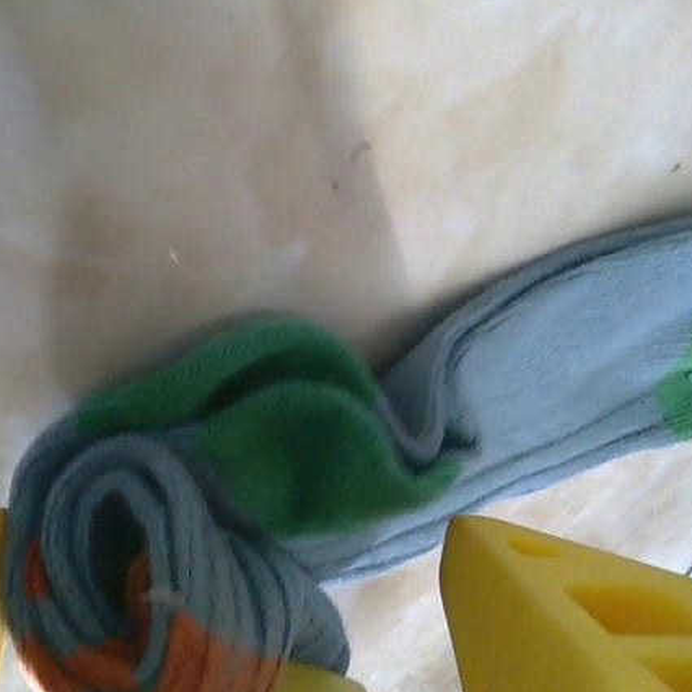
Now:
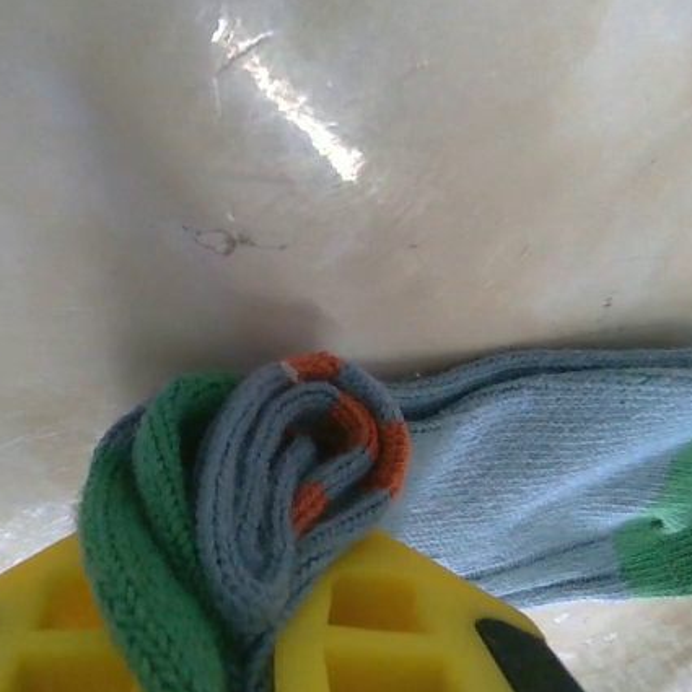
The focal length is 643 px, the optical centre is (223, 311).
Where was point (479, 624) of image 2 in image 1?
on the gripper
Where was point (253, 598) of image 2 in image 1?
on the gripper
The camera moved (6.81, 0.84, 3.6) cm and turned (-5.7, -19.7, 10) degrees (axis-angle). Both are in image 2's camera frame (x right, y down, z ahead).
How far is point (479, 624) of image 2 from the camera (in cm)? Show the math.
In image 1: it moves with the camera, so can't triangulate
Depth by eye ≈ 6.2 cm
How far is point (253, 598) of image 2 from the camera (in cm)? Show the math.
In image 1: it moves with the camera, so can't triangulate
Depth by eye ≈ 6.6 cm
